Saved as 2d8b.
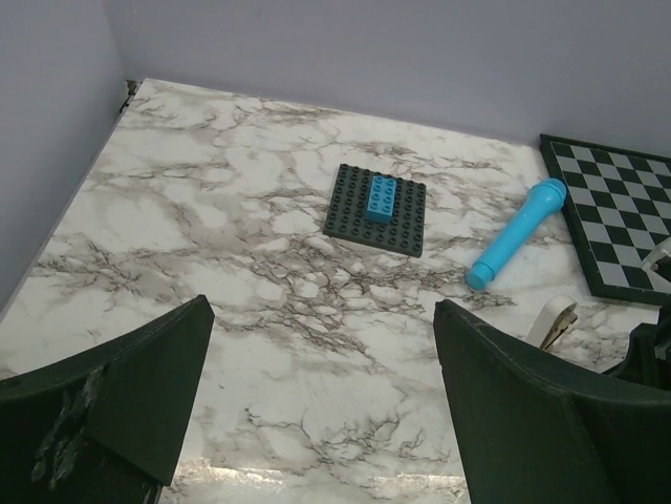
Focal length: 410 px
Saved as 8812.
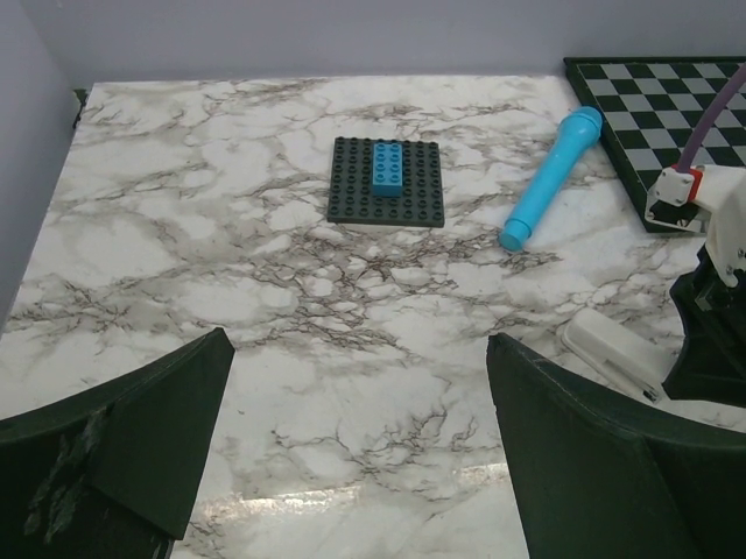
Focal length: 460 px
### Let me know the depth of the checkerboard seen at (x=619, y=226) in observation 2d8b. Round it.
Somewhere near 23 inches.

